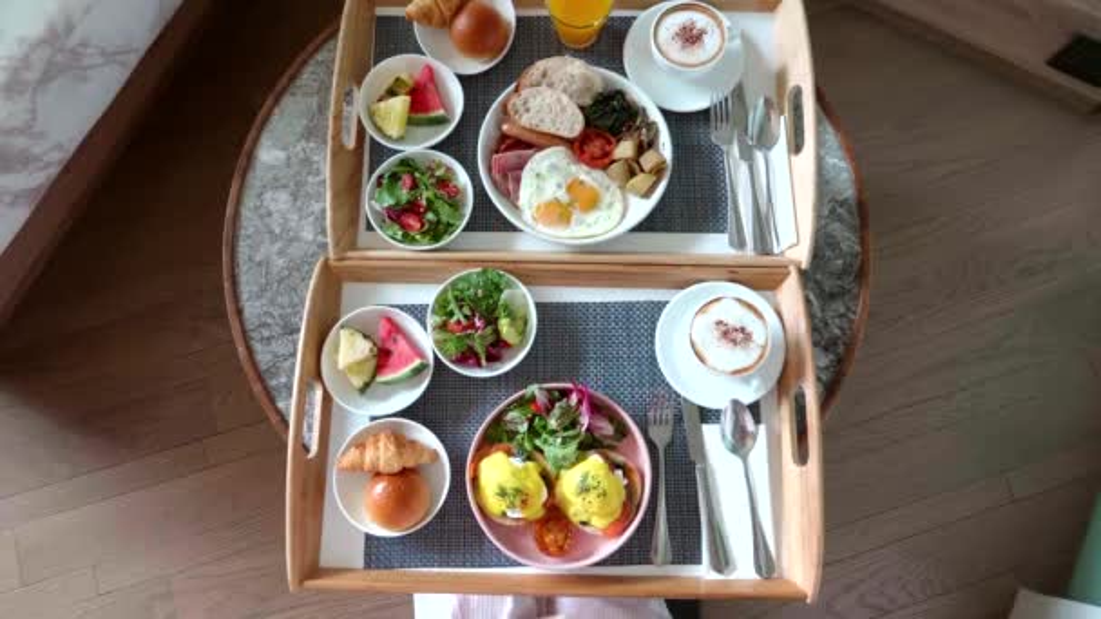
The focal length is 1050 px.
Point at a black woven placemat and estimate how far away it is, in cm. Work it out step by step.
Position in the image: (607, 53)
Opposite edges: (375, 49), (723, 187)
Size in the image = sqrt((723 - 375)^2 + (187 - 49)^2) = 374 px
True size: about 44.7 cm
Distance = focal length * true size / size in the image = 1050 * 44.7 / 374 = 125.5 cm
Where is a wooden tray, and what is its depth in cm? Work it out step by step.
Position in the image: (584, 276)
Opposite edges: (290, 431), (819, 446)
Size in the image = sqrt((819 - 290)^2 + (446 - 431)^2) = 529 px
True size: about 56.1 cm
Distance = focal length * true size / size in the image = 1050 * 56.1 / 529 = 111.4 cm
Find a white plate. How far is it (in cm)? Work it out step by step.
Position in the image: (632, 201)
Opposite edges: (478, 171), (672, 158)
Size in the image = sqrt((672 - 478)^2 + (171 - 158)^2) = 194 px
True size: about 22.6 cm
Distance = focal length * true size / size in the image = 1050 * 22.6 / 194 = 122.3 cm
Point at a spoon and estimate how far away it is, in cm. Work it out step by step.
Position in the image: (741, 447)
Opposite edges: (732, 400), (766, 576)
Size in the image = sqrt((766 - 732)^2 + (576 - 400)^2) = 179 px
True size: about 19.3 cm
Distance = focal length * true size / size in the image = 1050 * 19.3 / 179 = 113.2 cm
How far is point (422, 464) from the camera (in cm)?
113.0
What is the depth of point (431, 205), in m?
1.199
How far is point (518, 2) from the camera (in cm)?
129.0
